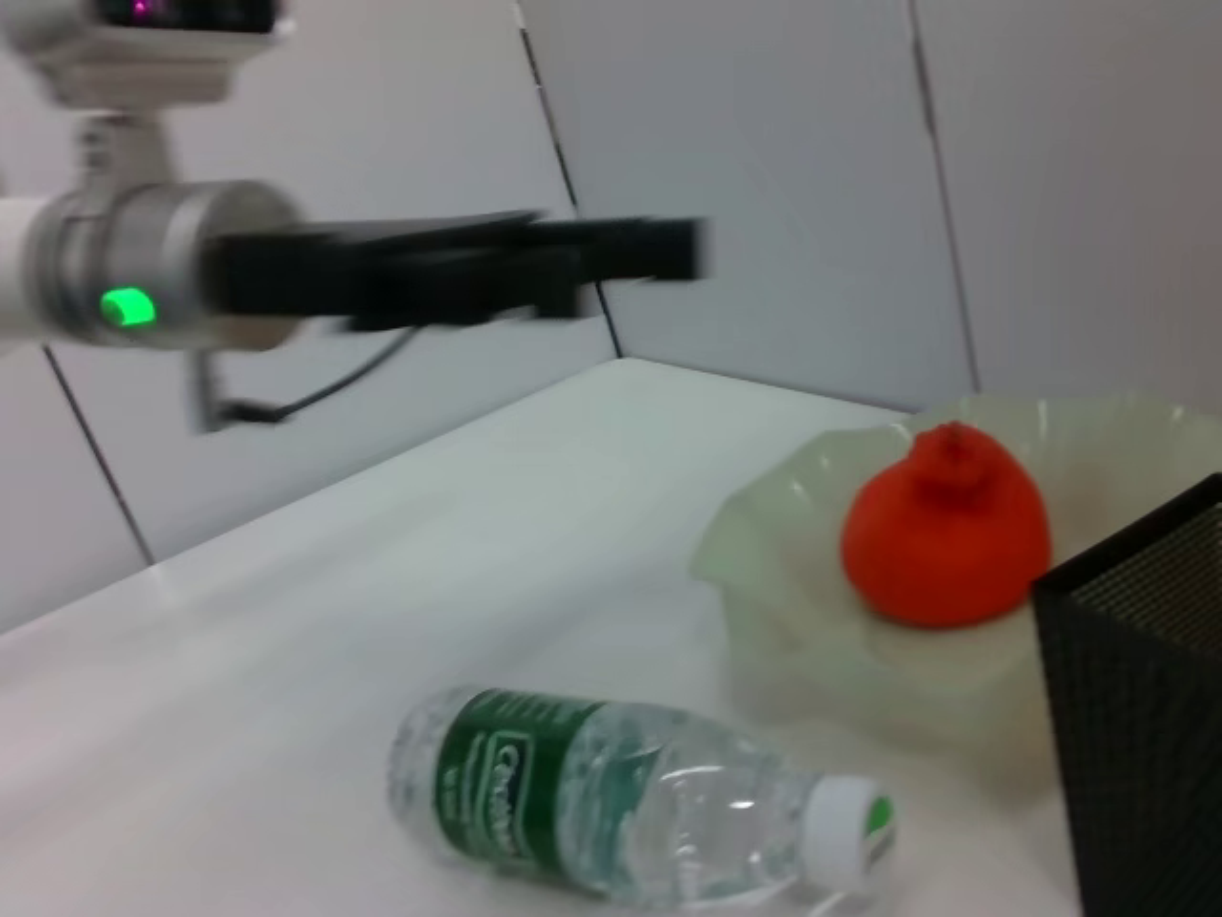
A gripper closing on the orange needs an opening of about 9 cm.
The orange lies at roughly 47 cm from the camera.
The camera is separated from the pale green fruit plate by 52 cm.
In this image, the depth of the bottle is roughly 36 cm.
